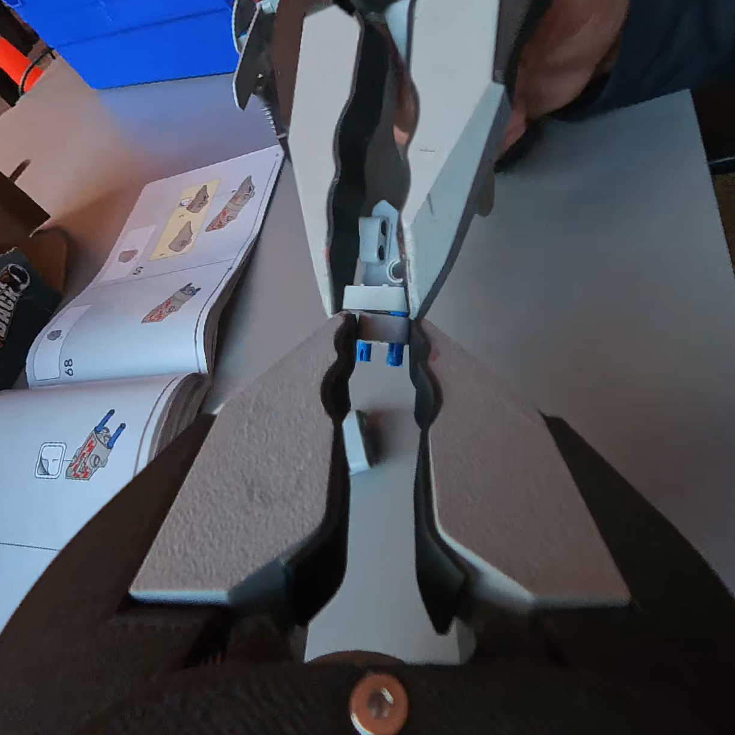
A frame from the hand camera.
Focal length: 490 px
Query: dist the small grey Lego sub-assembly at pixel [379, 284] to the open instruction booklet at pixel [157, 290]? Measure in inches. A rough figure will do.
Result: ~7 in
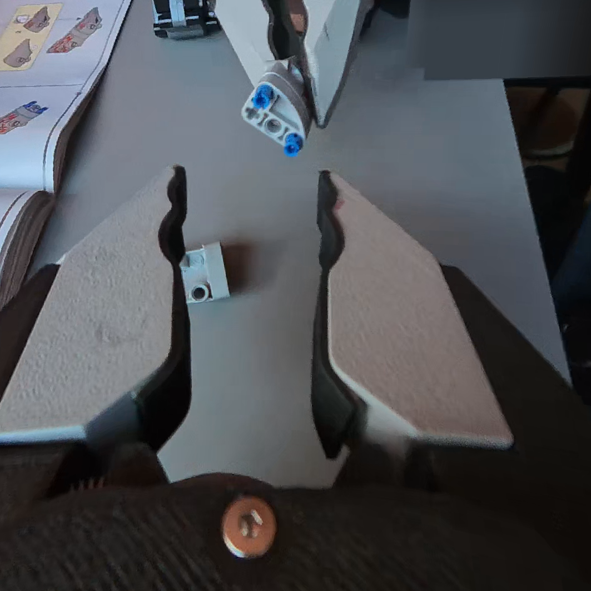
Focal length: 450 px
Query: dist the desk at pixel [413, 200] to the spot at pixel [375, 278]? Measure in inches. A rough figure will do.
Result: ~5 in
